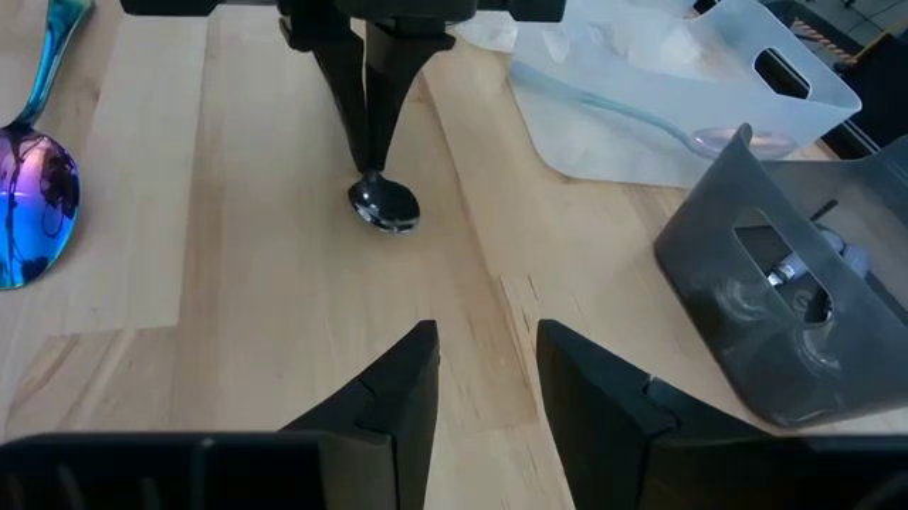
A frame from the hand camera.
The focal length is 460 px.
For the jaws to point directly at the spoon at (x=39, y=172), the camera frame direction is up.
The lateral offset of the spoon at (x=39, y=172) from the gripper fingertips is 179 mm left.
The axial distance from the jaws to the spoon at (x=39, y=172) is 90 mm.
